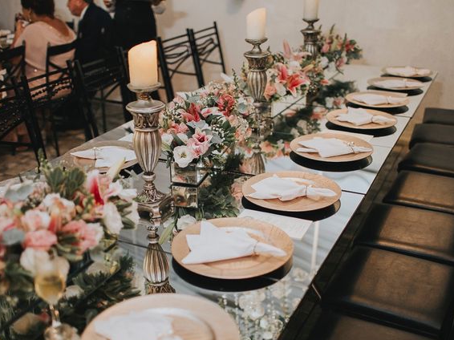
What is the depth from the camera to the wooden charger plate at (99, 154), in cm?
182.5
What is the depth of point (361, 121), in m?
2.221
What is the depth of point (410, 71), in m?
3.170
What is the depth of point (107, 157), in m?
1.826
